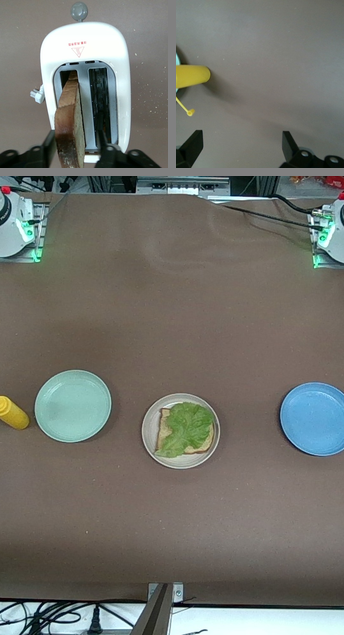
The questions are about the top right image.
[request] What's the camera depth reading for the yellow bottle at (180, 77)?
[reply] 24.9 centimeters.
[request] Does the end effector need a leftward or rightward shift to align with the yellow bottle at (180, 77)?
[reply] Left.
[request] Give the up/down error between the gripper's forward axis and the yellow bottle at (180, 77), measured in the wrist camera view.
[reply] 6.3 centimeters up.
